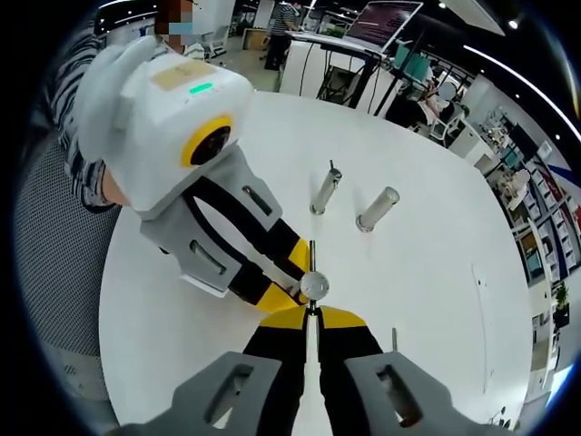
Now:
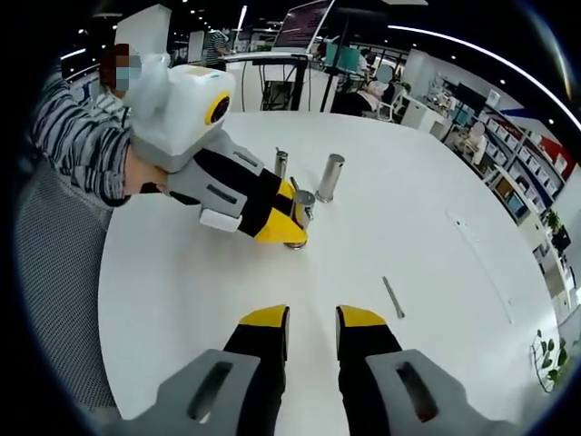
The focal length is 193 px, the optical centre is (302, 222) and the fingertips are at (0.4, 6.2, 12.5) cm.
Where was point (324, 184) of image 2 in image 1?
[370, 213]
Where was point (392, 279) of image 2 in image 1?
[400, 331]
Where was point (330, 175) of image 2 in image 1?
[378, 206]
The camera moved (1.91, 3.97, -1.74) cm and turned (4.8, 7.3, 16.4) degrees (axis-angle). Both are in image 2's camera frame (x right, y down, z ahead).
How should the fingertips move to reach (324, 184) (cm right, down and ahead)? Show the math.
Same point in image 1: (370, 213)
Lens distortion: small
Corrected for the turn = (370, 213) rotated by (-4.8, -7.3, -16.4) degrees = (341, 214)
Parallax in y = 214 - 184 = 30 px
Pixels from centre = 214 - 222 = -8 px
Depth = (focal length · move down - pixels from centre · move ahead) / parallax = (193 · 3.97 - (-8) · (-1.74)) / 30 = (766.21 - 13.92) / 30 = 752.29 / 30 = 25.1 cm
Right of the camera = (x - centre x) · depth / focal length = (324 - 302) · 25.1 / 193 = 2.9 cm
Down from the camera = (y - centre y) · depth / focal length = (184 - 222) · 25.1 / 193 = -4.9 cm
From the fingertips = (right, down, depth) - fingertips = (2.9, -4.9, 25.1) - (0.4, 6.2, 12.5) = (2.5, -11.1, 12.6) cm
Between the fingers? no
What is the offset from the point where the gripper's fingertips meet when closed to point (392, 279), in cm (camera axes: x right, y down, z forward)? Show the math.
Same point in image 1: (400, 331)
Lens distortion: too large to triangulate
Depth by eye ≈ 19.7 cm
Right of the camera ≈ 10.3 cm
Down from the camera ≈ 6.5 cm
From the fingertips = (right, down, depth) - fingertips = (10.3, 6.5, 19.7) - (0.4, 6.2, 12.5) = (9.9, 0.3, 7.2) cm
Between the fingers? no
